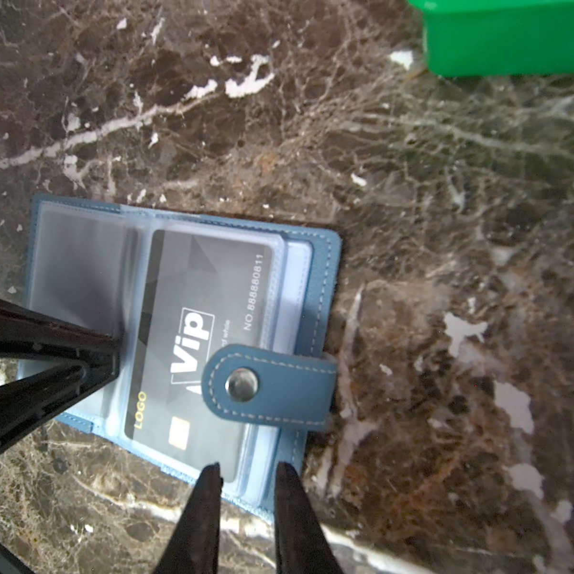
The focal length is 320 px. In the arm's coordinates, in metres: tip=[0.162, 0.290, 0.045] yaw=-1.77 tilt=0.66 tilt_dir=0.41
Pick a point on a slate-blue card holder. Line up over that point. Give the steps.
Slate-blue card holder: at (321, 279)
Where the gripper would land: (271, 448)
Gap right in the image ≈ 0.020 m
Gap up in the image ≈ 0.058 m
Image right, in the arm's axes = (cos(yaw), sin(yaw)) = (cos(-1.77), sin(-1.77)) = (-0.198, -0.980)
Image up, in the arm's axes = (-sin(yaw), cos(yaw)) = (0.980, -0.198)
Move = gap right × image right + gap up × image up = 0.020 × (-0.198, -0.980) + 0.058 × (0.980, -0.198) = (0.053, -0.031) m
Target = tip + move = (0.162, 0.290) + (0.053, -0.031) = (0.215, 0.259) m
Length of the move = √(0.053² + (-0.031)²) = 0.061 m
Lined up before the move (within 0.02 m)? 0.061 ≥ 0.02, so no
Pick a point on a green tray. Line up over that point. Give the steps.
Green tray: at (565, 43)
Where the gripper would land: (271, 448)
Gap right in the image ≈ 0.082 m
Gap up in the image ≈ 0.108 m
Image right, in the arm's axes = (cos(yaw), sin(yaw)) = (cos(-1.77), sin(-1.77)) = (-0.198, -0.980)
Image up, in the arm's axes = (-sin(yaw), cos(yaw)) = (0.980, -0.198)
Move = gap right × image right + gap up × image up = 0.082 × (-0.198, -0.980) + 0.108 × (0.980, -0.198) = (0.090, -0.102) m
Target = tip + move = (0.162, 0.290) + (0.090, -0.102) = (0.252, 0.188) m
Length of the move = √(0.090² + (-0.102)²) = 0.136 m
Lined up before the move (within 0.02 m)? 0.136 ≥ 0.02, so no
